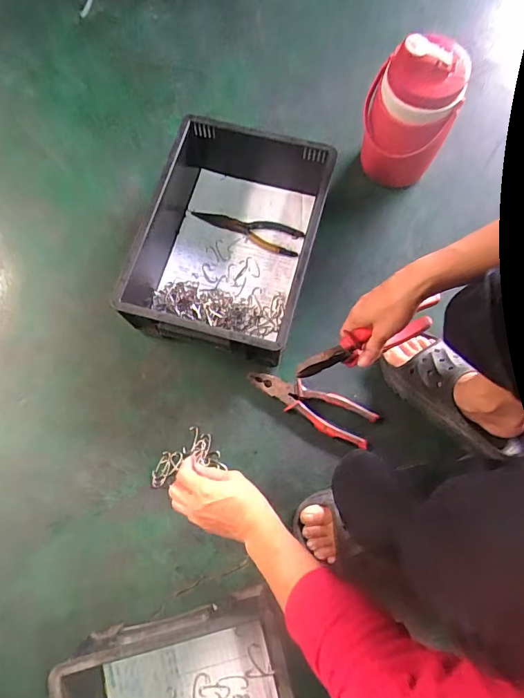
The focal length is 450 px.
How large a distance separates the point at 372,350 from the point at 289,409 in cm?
20.4

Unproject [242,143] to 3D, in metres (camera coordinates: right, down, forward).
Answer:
(-0.030, -0.322, 0.698)

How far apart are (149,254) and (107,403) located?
0.847ft

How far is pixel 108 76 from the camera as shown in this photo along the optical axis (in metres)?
0.913

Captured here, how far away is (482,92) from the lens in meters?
0.818

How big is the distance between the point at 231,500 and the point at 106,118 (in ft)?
2.470

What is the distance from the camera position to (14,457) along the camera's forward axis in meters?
0.655

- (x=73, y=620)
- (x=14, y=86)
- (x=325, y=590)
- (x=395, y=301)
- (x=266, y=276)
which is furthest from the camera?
(x=14, y=86)

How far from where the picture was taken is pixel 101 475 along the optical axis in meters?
0.649

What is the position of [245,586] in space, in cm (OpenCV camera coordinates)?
(-2.2, 31.6, 59.4)

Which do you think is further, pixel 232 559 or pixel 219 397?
pixel 219 397

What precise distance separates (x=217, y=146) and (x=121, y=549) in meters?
0.624

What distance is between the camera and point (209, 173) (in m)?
0.779

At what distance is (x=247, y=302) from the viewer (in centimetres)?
72.5

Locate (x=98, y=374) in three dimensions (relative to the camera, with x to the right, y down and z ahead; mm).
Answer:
(-253, 39, 691)

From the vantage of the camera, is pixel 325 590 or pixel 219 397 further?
pixel 219 397

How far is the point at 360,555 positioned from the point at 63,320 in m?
0.564

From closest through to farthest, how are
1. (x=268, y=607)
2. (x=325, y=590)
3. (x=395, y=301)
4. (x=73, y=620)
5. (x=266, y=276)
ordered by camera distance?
(x=325, y=590), (x=395, y=301), (x=268, y=607), (x=73, y=620), (x=266, y=276)

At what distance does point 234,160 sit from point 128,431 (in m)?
0.464

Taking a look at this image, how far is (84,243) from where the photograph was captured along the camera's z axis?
30.44 inches

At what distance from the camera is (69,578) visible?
606 millimetres

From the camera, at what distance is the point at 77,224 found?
76.4 cm

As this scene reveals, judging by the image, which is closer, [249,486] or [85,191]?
[249,486]
